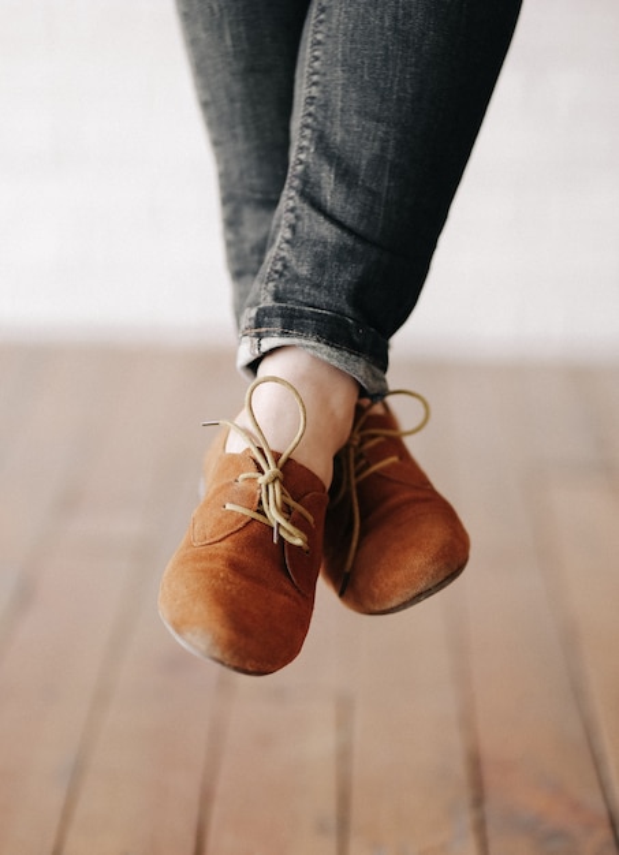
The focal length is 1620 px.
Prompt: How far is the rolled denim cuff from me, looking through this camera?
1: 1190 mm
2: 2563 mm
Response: 1

